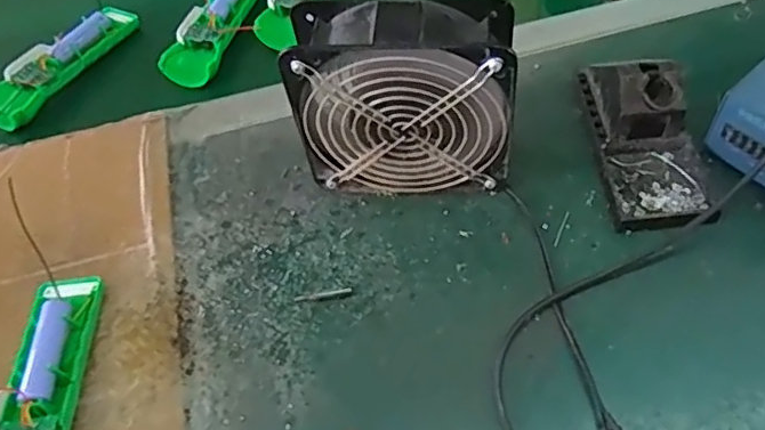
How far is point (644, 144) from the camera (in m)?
0.457
